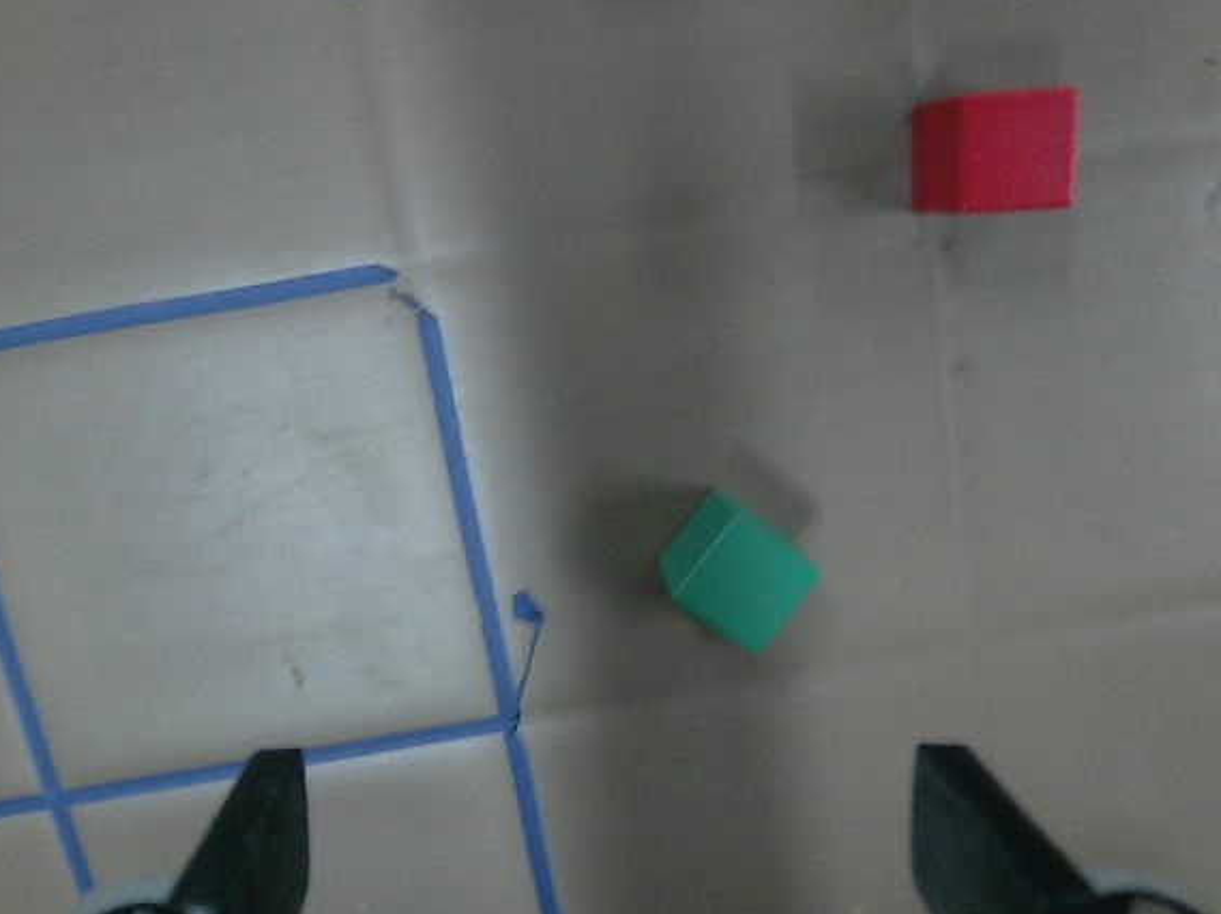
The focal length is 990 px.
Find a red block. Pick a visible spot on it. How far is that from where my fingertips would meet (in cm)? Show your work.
Where the fingertips would meet: at (617, 766), depth ≈ 16.0 cm
Red block: at (990, 153), depth ≈ 40.6 cm
Ahead = object depth - fingertip depth = 40.6 - 16.0 = 24.6 cm
Right of the fingertips ≈ 17.1 cm
Down from the fingertips ≈ -16.2 cm
Total distance = sqrt(ahead^2 + right^2 + down^2) = sqrt(24.6^2 + 17.1^2 + (-16.2)^2) = 34.1 cm
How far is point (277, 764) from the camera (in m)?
0.138
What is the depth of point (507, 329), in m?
0.465
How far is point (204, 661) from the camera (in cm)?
49.4
